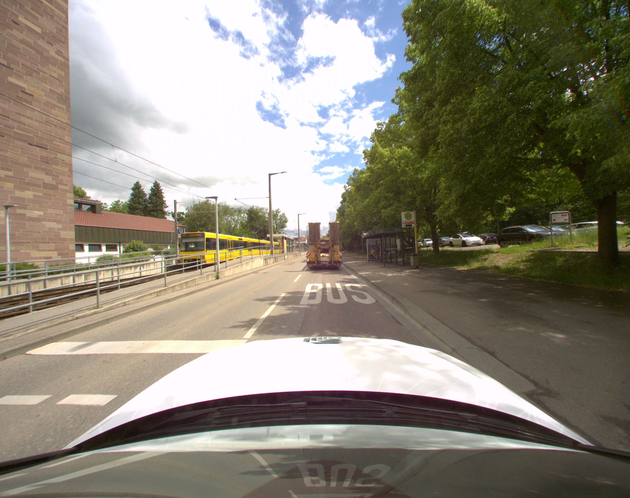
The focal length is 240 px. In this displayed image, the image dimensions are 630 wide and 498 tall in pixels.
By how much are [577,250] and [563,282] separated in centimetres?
661

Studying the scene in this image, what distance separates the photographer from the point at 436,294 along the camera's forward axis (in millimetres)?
6476

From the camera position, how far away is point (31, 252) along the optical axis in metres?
17.9

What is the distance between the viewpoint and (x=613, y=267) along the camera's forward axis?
23.5 feet

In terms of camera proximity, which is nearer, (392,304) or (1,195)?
(392,304)

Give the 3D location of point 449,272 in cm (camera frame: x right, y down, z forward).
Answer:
(608, 115, 1105)

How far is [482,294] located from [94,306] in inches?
389

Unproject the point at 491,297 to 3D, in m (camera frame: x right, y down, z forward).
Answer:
(4.38, 1.24, 5.99)

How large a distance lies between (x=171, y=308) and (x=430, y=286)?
779 centimetres

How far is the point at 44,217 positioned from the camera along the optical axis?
18.6 metres

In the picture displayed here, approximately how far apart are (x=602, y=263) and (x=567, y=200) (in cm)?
378

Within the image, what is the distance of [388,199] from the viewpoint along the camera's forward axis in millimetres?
18810

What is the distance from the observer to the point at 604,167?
11.6 ft

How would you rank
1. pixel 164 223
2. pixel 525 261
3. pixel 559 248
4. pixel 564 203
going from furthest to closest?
pixel 164 223
pixel 559 248
pixel 525 261
pixel 564 203

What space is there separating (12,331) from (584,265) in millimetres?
15327

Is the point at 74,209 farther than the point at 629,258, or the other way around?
the point at 74,209

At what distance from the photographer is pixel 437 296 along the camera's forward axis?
627 centimetres

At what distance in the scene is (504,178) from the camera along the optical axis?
26.8 feet

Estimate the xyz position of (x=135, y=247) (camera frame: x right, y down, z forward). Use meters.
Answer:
(-20.18, -0.02, 25.86)

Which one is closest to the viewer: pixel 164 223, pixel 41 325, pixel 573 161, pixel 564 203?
pixel 41 325

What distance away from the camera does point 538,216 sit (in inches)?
1275

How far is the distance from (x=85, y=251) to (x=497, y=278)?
34.1m

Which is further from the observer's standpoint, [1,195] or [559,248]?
[1,195]
